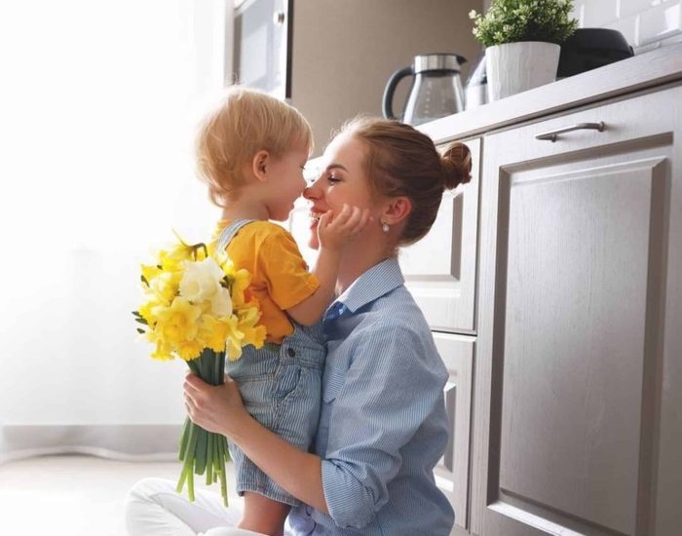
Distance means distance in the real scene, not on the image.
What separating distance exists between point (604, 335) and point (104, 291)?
87.4 inches

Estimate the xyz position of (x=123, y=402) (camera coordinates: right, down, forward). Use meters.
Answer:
(-0.80, 0.50, 3.24)

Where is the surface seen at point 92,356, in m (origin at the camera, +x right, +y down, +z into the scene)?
(-0.92, 0.32, 3.23)

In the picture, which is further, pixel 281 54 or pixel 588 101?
pixel 281 54

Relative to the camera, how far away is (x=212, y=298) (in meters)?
1.17

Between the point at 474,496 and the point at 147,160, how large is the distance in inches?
78.4

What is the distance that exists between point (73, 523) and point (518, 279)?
1.47m

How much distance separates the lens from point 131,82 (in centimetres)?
321

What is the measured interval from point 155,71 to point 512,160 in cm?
194

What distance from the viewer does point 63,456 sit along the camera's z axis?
3.21 metres

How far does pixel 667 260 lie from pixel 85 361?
7.95ft

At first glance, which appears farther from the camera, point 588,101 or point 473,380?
point 473,380

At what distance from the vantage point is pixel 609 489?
1.41 metres

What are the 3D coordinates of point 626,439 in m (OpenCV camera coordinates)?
(0.45, 0.27, 1.37)

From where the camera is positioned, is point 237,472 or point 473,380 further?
point 473,380

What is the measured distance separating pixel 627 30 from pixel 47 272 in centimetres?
211

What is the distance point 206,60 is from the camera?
10.8 feet

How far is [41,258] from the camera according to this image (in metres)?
3.17

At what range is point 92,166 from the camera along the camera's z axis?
126 inches

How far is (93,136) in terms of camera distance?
320cm

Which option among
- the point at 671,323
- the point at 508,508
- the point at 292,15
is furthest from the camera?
the point at 292,15

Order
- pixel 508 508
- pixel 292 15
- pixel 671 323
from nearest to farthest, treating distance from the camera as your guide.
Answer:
pixel 671 323 < pixel 508 508 < pixel 292 15

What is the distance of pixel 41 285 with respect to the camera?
3172 millimetres
